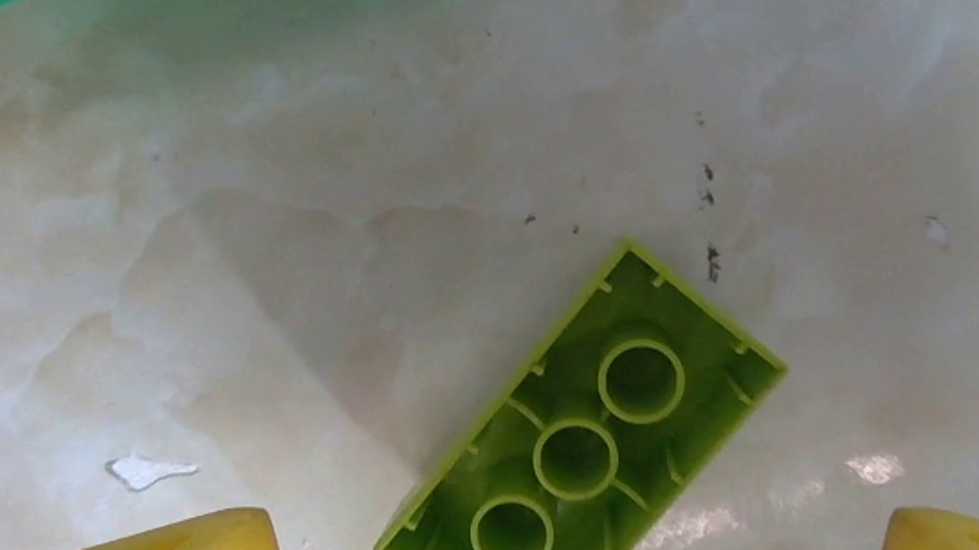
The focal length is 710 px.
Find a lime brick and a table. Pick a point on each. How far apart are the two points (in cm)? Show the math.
Lime brick: at (588, 451), depth ~ 11.4 cm
Table: at (900, 109), depth ~ 12.3 cm
Gap in the image plane ~ 7.9 cm
Depth gap = 12.3 - 11.4 = 0.9 cm
Straight-line distance = sqrt(gap in the image plane**2 + depth gap**2) = sqrt(7.9**2 + 0.9**2) = 8.0 cm
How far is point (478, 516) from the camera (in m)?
0.111
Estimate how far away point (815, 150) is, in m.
0.124
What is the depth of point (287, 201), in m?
0.126
